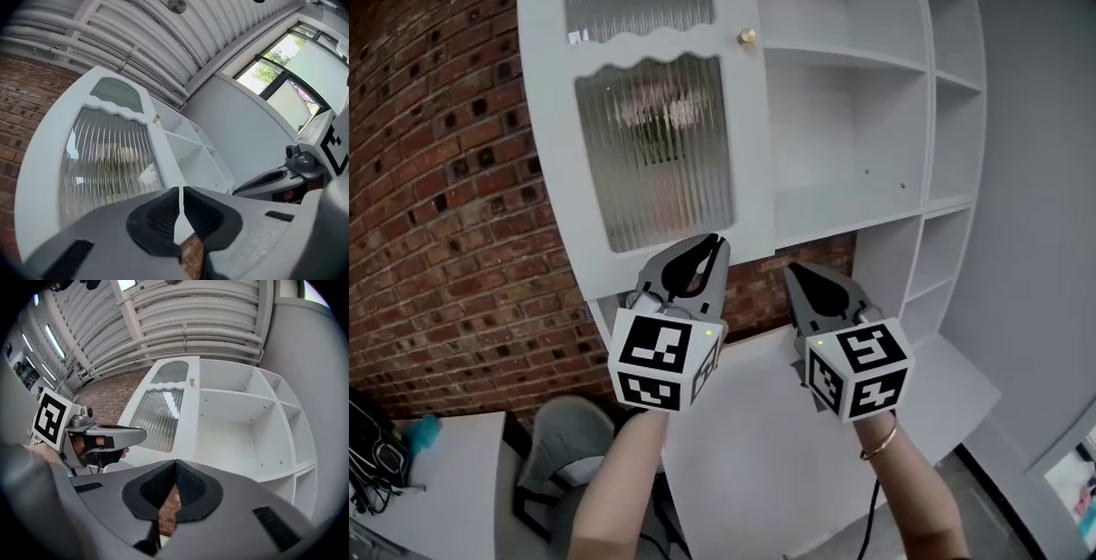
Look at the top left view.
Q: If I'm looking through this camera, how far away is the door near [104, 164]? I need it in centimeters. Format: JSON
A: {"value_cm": 13.5}
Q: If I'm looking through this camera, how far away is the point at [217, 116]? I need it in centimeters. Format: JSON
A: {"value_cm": 120.6}
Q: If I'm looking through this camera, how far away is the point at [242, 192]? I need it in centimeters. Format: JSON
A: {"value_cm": 10.7}
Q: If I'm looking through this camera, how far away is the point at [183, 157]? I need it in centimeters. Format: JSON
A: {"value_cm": 66.5}
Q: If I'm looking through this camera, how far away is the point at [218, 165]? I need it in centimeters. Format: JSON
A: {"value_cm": 77.4}
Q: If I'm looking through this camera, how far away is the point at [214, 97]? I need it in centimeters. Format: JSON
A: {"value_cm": 130.0}
